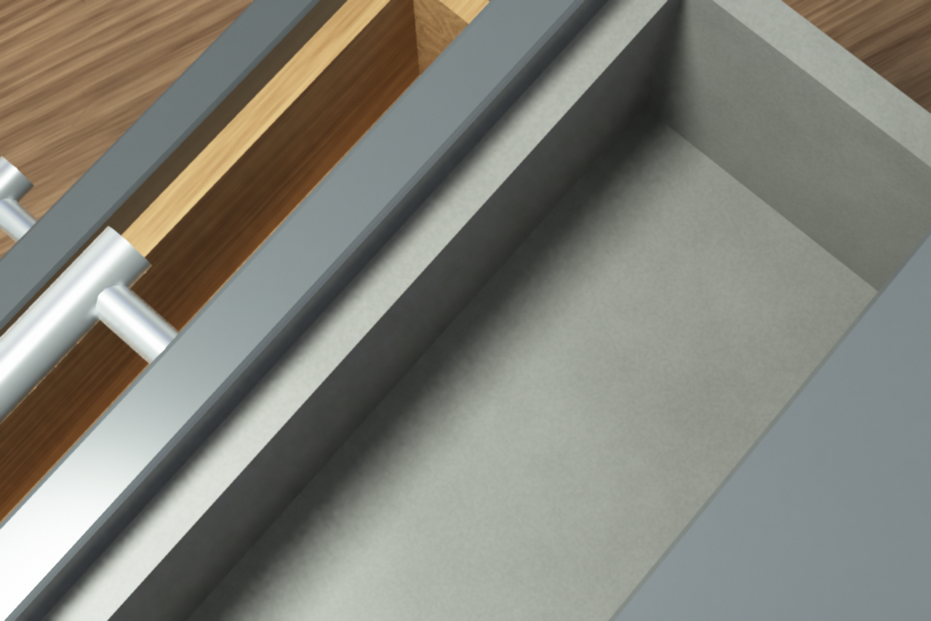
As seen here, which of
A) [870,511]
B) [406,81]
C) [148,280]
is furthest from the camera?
[406,81]

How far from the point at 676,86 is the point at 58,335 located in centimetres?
13.3

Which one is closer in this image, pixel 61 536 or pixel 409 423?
pixel 61 536

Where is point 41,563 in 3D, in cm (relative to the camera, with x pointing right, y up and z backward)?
(-6.5, -3.9, -20.6)

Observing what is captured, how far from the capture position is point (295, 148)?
1.172 ft

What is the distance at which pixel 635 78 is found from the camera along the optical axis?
269 millimetres

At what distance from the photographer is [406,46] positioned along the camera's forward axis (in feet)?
1.223

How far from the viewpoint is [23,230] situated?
346 millimetres

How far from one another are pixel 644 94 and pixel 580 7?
6.5cm

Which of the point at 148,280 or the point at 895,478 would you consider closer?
the point at 895,478

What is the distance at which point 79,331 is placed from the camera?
251 millimetres

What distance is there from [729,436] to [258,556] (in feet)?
0.332

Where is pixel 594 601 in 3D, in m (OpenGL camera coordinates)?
(0.026, -0.059, -0.277)

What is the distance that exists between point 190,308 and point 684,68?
166mm

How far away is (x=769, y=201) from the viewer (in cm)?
29.5

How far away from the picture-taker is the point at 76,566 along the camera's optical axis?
0.699 ft

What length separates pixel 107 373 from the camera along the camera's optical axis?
0.358m

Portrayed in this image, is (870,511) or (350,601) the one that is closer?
(870,511)

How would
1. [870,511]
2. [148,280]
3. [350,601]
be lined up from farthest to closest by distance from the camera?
[148,280] → [350,601] → [870,511]

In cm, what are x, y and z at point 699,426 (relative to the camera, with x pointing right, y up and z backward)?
(4.9, -2.4, -28.5)

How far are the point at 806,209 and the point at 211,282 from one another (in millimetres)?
169

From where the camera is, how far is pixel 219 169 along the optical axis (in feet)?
1.079

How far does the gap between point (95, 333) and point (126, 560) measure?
0.123 m
